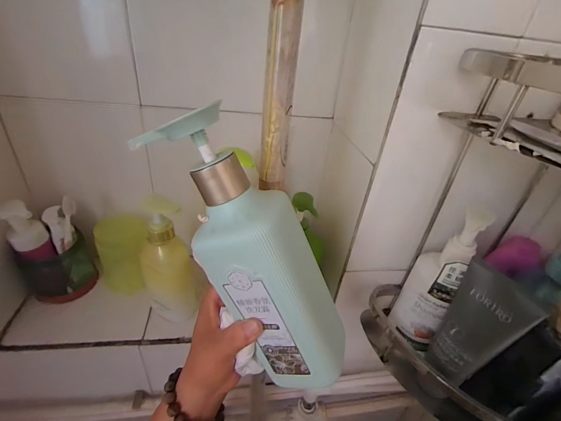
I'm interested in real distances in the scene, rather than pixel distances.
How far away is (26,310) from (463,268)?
626mm

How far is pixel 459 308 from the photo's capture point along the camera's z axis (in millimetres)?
328

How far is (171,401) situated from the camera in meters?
0.269

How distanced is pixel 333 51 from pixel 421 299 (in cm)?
37.2

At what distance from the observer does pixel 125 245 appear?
1.698 feet

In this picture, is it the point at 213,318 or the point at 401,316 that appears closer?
the point at 213,318

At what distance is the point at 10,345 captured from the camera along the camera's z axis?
428mm

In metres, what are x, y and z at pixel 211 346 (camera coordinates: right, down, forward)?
(-0.059, 0.116, 0.254)

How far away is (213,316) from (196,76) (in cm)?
34.9

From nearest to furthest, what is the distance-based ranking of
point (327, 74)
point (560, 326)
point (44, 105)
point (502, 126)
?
point (502, 126), point (560, 326), point (327, 74), point (44, 105)

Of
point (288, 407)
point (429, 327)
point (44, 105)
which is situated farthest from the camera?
point (288, 407)

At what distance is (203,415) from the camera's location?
0.273m

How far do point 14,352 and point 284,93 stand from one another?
21.48 inches

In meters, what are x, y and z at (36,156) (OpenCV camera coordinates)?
(-0.418, -0.093, 0.509)

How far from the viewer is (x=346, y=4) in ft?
1.370

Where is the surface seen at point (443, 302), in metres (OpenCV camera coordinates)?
(0.195, 0.110, 0.356)

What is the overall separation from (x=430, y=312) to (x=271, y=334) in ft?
0.772

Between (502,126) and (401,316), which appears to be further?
(401,316)

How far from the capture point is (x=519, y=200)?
1.263ft

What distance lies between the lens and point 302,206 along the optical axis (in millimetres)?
420

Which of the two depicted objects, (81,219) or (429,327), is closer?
(429,327)

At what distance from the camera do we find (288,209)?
0.239 metres

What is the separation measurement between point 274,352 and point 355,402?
0.445 meters
